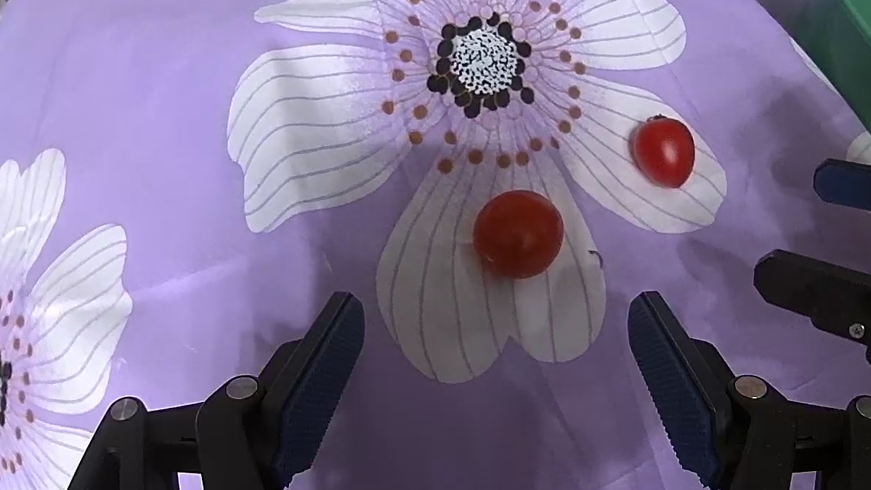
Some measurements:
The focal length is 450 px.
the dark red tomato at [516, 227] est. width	32 mm
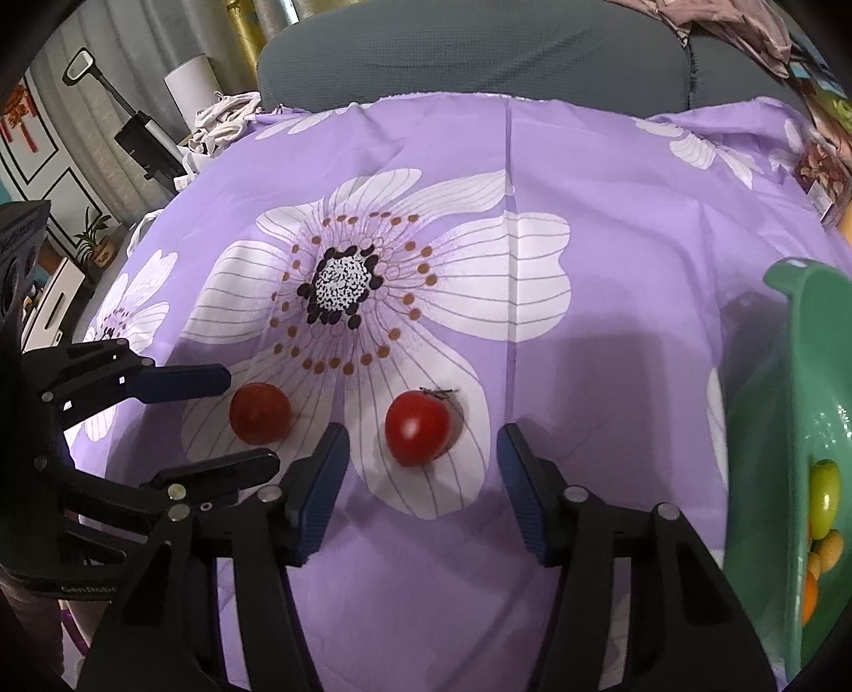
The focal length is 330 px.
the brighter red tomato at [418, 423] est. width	26 mm
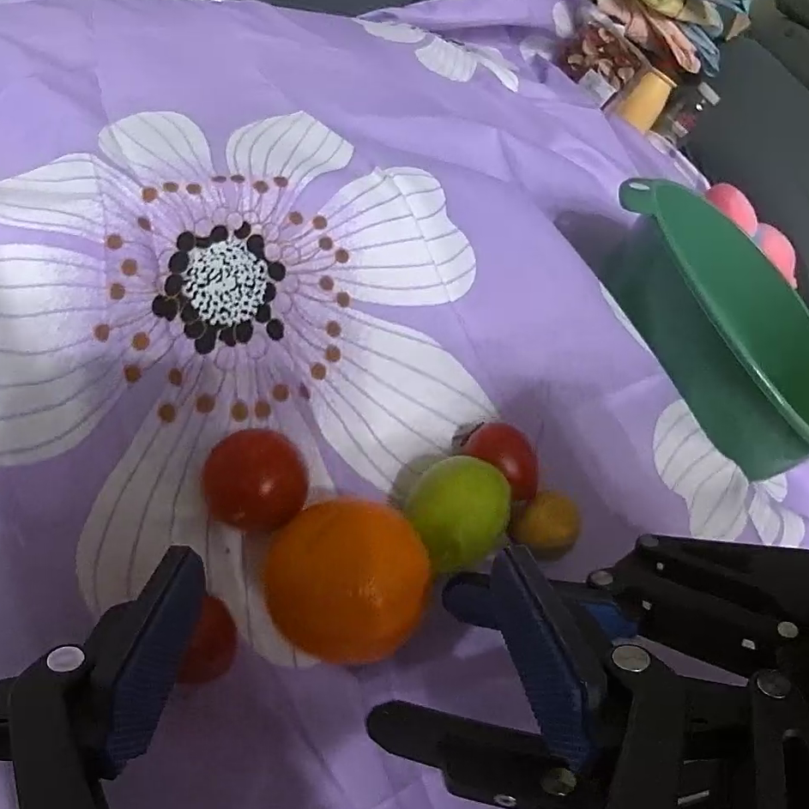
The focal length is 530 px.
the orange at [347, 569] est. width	44 mm
